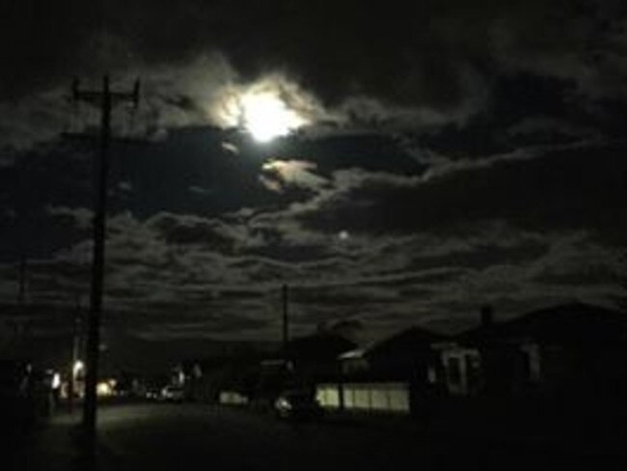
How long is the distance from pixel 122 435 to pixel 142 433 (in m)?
1.85

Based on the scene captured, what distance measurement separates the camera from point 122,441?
3675cm

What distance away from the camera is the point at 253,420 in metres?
57.6

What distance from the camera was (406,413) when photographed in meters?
51.2

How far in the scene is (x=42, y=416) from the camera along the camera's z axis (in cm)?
5934

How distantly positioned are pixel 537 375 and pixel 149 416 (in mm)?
26788

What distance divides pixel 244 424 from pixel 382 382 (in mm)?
9858

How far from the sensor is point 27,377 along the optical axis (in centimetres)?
4388

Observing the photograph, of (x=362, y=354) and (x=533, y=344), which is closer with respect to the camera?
(x=533, y=344)

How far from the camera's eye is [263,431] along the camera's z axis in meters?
44.2

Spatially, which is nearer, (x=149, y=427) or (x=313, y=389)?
(x=149, y=427)

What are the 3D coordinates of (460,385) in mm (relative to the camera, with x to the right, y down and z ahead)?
(8755, 8927, 57906)

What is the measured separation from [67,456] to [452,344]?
33039 millimetres

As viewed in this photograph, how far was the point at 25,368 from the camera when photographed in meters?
43.4

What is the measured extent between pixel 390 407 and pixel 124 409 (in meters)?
31.5

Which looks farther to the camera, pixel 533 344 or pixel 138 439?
pixel 533 344

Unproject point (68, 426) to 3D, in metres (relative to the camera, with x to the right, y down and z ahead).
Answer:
(-12.39, 9.66, 49.31)

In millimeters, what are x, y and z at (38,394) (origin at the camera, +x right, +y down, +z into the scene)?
(-14992, 8638, 52969)

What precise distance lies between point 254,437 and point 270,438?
101 centimetres

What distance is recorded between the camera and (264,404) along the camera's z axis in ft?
245

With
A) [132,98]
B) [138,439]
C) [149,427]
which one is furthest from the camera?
[149,427]

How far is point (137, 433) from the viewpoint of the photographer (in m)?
42.6

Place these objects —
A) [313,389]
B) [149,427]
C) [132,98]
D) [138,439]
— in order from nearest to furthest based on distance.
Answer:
[132,98]
[138,439]
[149,427]
[313,389]
